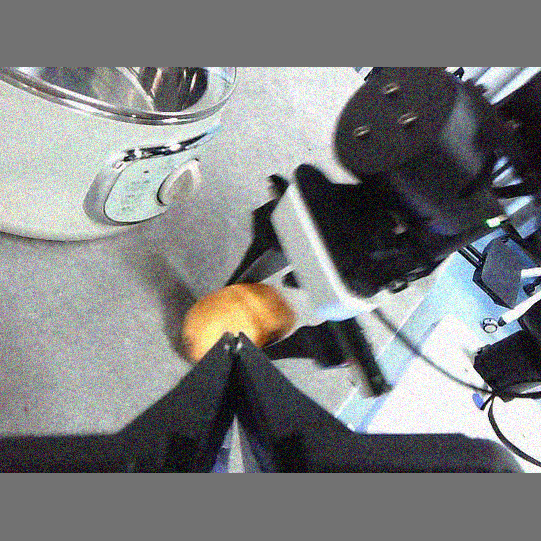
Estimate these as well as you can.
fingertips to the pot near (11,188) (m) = 0.13 to the left, 0.02 up, 0.15 forward
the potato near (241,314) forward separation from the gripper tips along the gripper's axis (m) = 0.16
